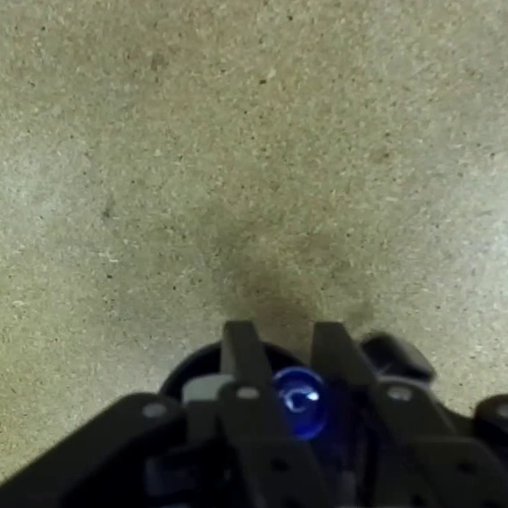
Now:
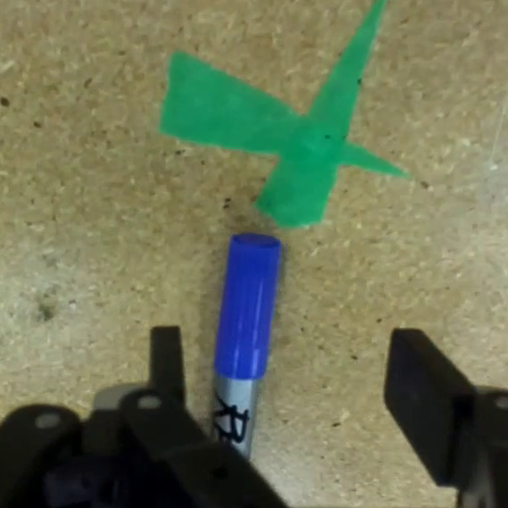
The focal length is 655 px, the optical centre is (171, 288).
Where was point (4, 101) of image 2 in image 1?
out of view
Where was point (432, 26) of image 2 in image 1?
out of view
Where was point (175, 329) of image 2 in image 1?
on the gripper
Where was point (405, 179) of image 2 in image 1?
out of view
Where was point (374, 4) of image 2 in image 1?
out of view
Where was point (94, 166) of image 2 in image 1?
out of view
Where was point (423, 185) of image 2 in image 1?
out of view
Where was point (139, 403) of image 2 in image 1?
on the gripper
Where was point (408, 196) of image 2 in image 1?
out of view
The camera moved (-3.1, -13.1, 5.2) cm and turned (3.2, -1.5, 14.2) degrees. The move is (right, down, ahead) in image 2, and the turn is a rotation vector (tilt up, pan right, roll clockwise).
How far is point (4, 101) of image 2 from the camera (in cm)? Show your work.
Same point in image 1: out of view, so can't triangulate
Depth by eye ≈ 20.9 cm
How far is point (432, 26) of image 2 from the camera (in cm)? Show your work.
Same point in image 1: out of view, so can't triangulate
Depth by eye ≈ 18.7 cm
